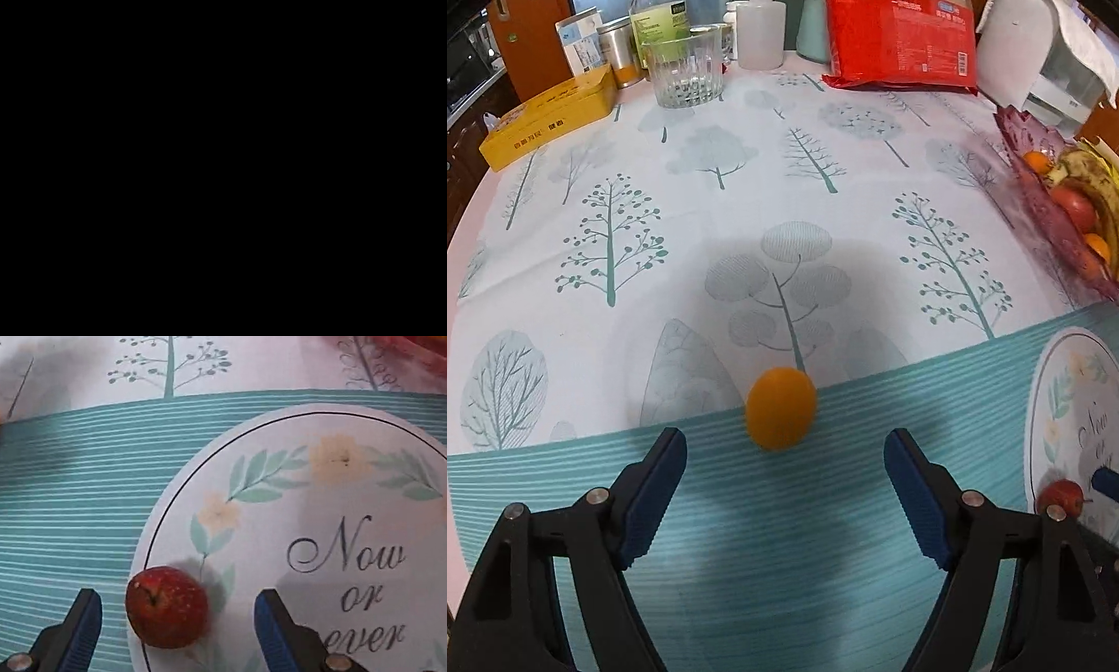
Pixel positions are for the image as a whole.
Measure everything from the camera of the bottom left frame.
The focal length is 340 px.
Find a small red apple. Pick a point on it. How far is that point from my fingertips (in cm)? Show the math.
Where the fingertips would meet: pixel (180, 600), depth ≈ 12.9 cm
Small red apple: pixel (167, 607), depth ≈ 12.4 cm
Ahead = object depth − fingertip depth = 12.4 − 12.9 = -0.5 cm
Right of the fingertips ≈ -0.5 cm
Down from the fingertips ≈ 0.1 cm
Total distance = √(ahead² + right² + down²) = √((-0.5)² + (-0.5)² + 0.1²) = 0.7 cm
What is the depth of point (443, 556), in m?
0.127
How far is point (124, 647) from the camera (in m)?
0.148
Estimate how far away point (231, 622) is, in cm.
14.2
